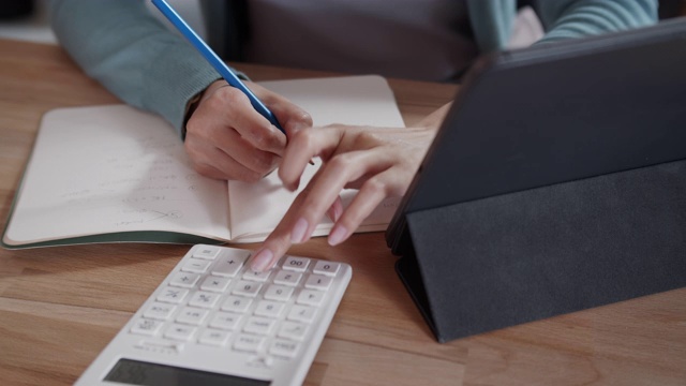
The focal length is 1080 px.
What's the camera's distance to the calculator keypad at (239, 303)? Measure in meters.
Around 0.589 meters.

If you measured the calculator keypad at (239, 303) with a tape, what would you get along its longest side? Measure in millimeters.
I'd guess 100 millimeters.

